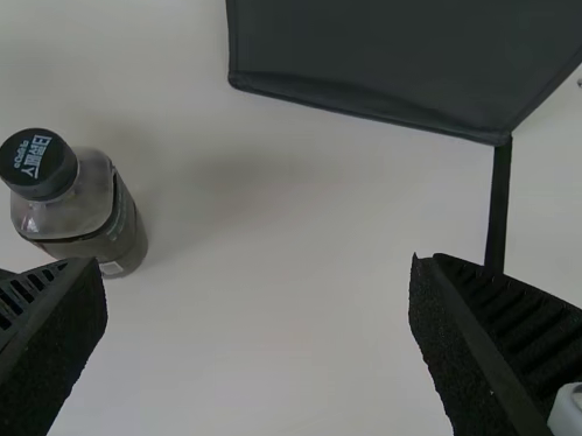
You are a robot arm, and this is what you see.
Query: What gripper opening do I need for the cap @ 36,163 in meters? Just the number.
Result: 0.042
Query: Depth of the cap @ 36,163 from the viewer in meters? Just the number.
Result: 0.254
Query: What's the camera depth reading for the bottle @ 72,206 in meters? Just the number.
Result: 0.283
